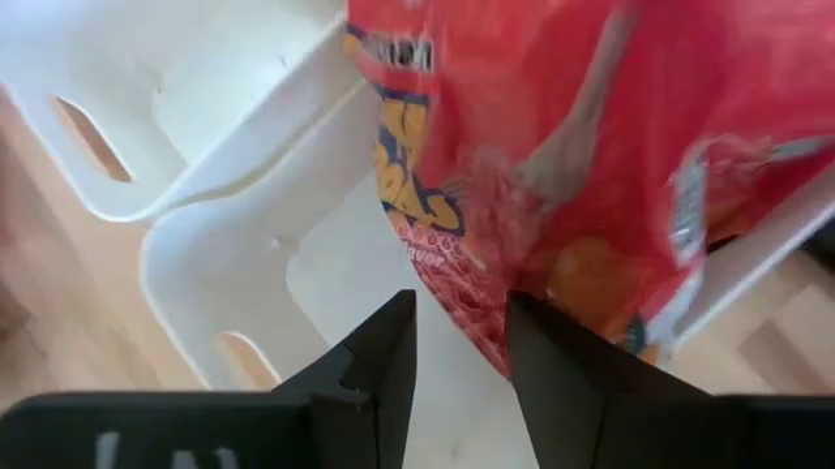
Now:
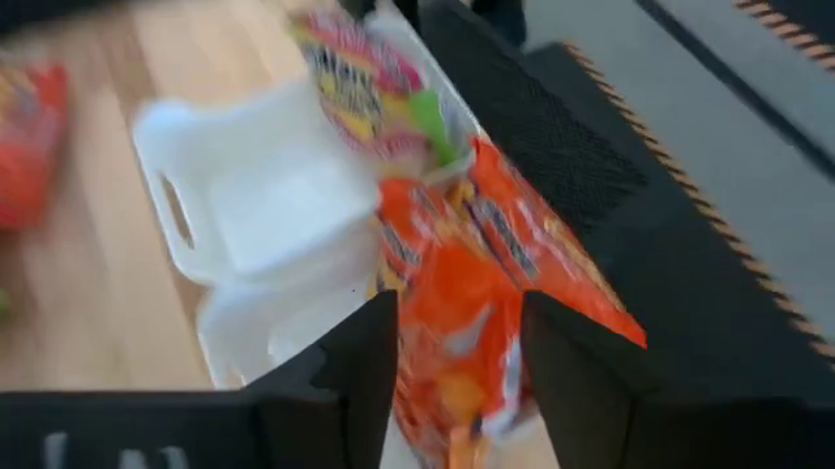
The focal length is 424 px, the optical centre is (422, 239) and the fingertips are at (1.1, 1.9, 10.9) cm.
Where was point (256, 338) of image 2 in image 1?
[263, 272]
